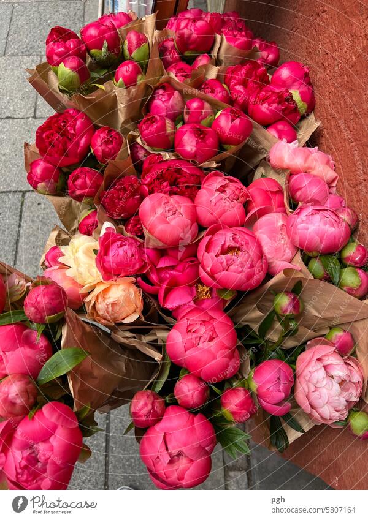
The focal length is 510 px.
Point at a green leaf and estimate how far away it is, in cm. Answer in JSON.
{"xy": [61, 364], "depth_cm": 70.5}
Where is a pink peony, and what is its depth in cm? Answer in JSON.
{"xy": [327, 383], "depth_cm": 74.7}
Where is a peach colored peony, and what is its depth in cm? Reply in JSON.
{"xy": [115, 302], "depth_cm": 76.8}
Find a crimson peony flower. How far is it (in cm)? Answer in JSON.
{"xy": [178, 449], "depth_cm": 72.0}
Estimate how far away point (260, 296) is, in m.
0.793
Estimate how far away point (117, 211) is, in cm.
84.8
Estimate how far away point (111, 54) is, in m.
1.019
